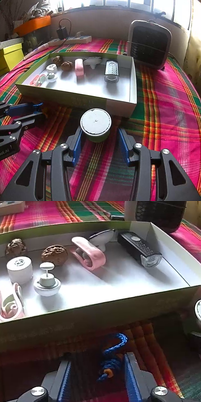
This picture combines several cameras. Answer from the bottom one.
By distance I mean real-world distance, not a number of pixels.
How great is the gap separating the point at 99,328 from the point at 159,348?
2.11 inches

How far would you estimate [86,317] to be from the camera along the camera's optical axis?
0.123 m

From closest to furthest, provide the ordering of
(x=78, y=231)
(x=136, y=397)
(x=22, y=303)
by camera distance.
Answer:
1. (x=136, y=397)
2. (x=22, y=303)
3. (x=78, y=231)

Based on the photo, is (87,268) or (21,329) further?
(87,268)

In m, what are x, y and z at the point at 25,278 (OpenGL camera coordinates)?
(-0.078, 0.025, -0.172)

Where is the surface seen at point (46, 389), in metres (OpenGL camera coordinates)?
(-0.027, -0.044, -0.078)

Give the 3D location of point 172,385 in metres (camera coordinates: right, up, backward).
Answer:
(0.056, -0.064, -0.118)

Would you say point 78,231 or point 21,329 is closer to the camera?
point 21,329

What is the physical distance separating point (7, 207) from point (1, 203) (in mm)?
37

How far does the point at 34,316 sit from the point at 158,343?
0.339 ft

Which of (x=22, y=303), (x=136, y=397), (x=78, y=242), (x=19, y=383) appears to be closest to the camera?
(x=136, y=397)

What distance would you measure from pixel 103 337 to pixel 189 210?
0.763 metres

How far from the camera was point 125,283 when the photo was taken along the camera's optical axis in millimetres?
193

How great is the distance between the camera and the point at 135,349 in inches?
5.42

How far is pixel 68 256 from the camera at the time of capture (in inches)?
8.46

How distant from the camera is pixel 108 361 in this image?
4.77 inches

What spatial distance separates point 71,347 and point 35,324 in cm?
3.7

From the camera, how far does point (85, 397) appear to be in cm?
10.8

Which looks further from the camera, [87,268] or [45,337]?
[87,268]

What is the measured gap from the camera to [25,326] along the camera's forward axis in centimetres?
10.8

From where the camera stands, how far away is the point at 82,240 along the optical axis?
0.196 meters

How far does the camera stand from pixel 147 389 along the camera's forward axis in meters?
0.078

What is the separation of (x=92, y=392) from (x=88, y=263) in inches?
5.39
